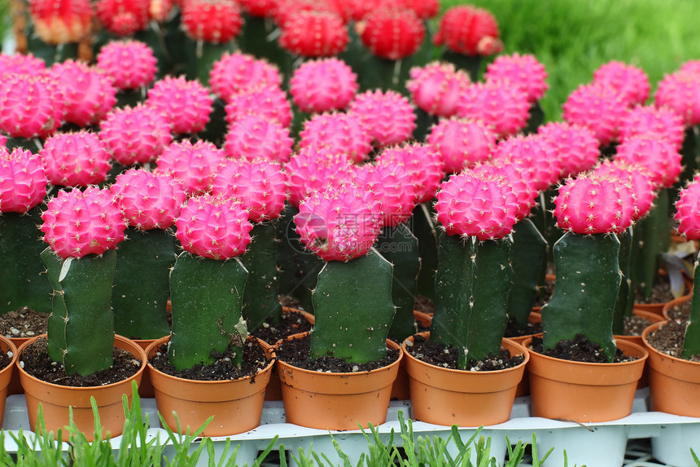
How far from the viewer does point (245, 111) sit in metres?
2.47

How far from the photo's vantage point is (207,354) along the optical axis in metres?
1.84

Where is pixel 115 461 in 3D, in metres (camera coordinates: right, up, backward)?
(-0.52, -0.51, -1.67)

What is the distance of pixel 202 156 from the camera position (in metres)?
2.09

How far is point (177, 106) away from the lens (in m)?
2.42

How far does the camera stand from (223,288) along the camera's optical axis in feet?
5.87

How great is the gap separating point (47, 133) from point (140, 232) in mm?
540

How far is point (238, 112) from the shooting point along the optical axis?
2.47 m

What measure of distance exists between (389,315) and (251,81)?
1220 millimetres

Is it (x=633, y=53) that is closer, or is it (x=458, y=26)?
(x=458, y=26)

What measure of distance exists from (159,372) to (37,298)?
0.55 m

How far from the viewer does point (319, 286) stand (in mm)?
1835

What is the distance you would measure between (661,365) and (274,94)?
4.82 feet

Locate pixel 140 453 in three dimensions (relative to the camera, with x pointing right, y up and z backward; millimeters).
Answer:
(-470, -492, -1691)

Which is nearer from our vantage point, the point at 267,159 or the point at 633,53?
the point at 267,159

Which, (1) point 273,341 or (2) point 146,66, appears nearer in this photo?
(1) point 273,341

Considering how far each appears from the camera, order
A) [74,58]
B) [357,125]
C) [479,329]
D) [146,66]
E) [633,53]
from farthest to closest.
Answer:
[633,53]
[74,58]
[146,66]
[357,125]
[479,329]

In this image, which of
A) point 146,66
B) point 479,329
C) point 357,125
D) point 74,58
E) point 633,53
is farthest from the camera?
point 633,53

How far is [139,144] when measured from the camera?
221cm

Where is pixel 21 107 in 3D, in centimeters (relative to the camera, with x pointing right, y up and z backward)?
(-96, 37, -220)

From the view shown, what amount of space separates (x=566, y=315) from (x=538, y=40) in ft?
10.2

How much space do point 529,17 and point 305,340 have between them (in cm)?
334

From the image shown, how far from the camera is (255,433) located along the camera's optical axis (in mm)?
1896
